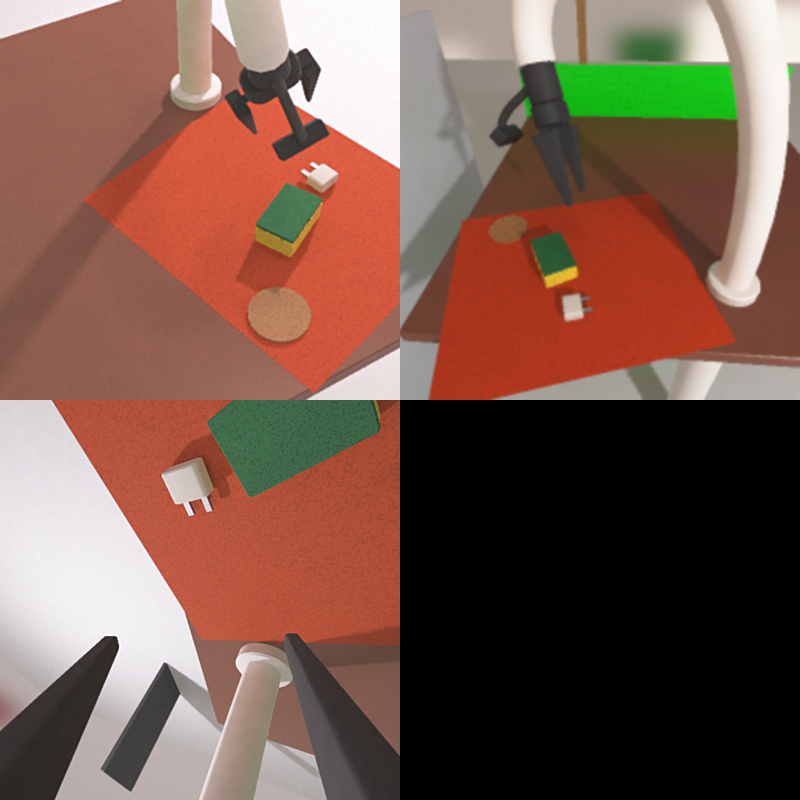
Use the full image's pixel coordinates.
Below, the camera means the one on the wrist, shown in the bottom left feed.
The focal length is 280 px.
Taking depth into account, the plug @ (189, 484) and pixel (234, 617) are 19.9 cm apart.
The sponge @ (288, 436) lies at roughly 18.2 cm from the camera.
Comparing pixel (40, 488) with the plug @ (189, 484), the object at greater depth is pixel (40, 488).
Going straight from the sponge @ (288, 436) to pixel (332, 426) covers 2.7 cm.
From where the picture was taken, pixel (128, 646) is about 252.1 cm away.
